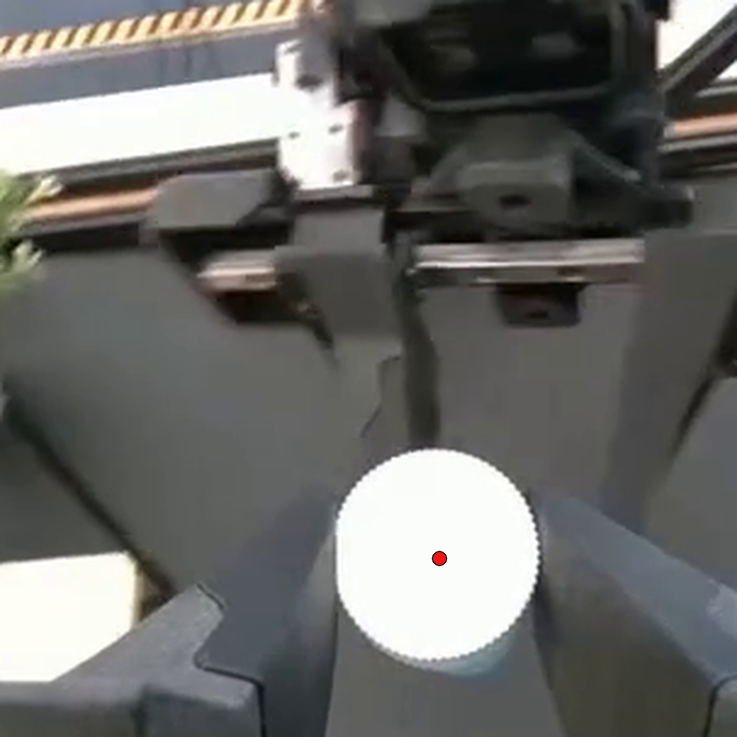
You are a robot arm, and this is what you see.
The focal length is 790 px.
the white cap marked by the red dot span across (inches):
1.0
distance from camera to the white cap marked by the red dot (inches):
3.7
